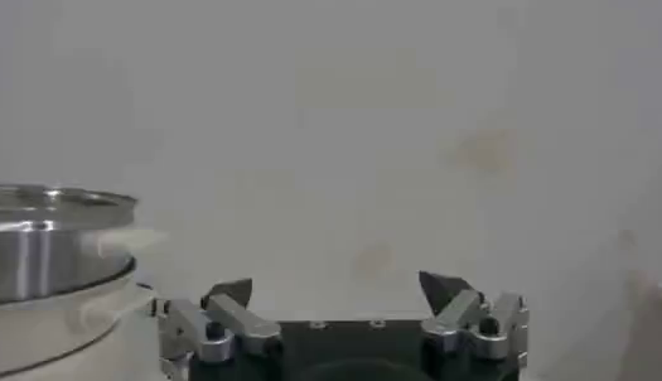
3D distance between pixel (250, 19) and pixel (237, 265): 40cm
3D distance between pixel (58, 4) and pixel (552, 139): 86cm
3D distance between pixel (241, 228) and pixel (347, 58): 32cm
pixel (347, 58) observed depth: 64cm
which farther pixel (68, 95) or pixel (552, 139): Pixel (68, 95)
pixel (250, 19) observed depth: 66cm
estimated depth of pixel (237, 265): 68cm
